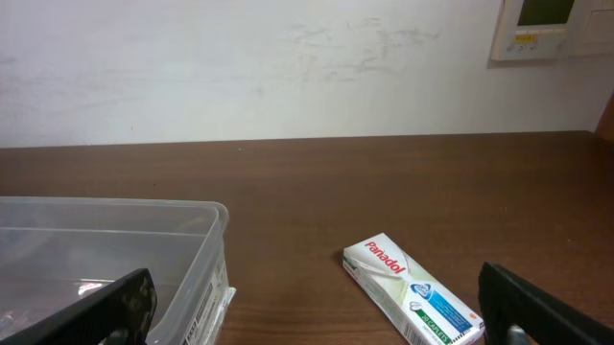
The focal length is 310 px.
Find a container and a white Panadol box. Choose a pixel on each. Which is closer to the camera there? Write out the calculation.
Container: pixel (78, 241), depth ≈ 29.1 cm
White Panadol box: pixel (432, 317), depth ≈ 23.7 cm
Compare the depths: 23.7 < 29.1
Closer to the camera: white Panadol box
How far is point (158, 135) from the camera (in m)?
0.631
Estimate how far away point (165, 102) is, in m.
0.596
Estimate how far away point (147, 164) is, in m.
0.555
